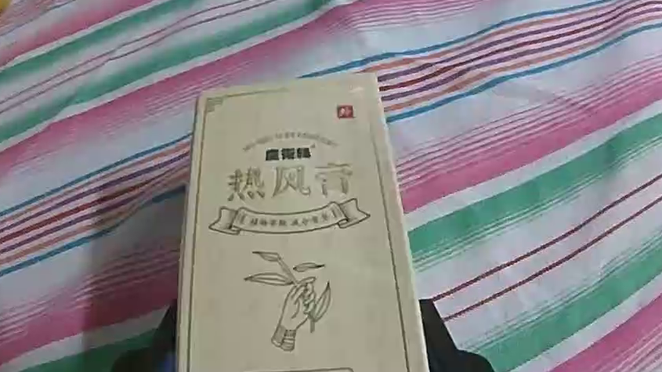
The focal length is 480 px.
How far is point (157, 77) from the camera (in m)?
0.216
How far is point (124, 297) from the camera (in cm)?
15.9
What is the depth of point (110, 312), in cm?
15.6
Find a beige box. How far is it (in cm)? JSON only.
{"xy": [300, 336], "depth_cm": 9.1}
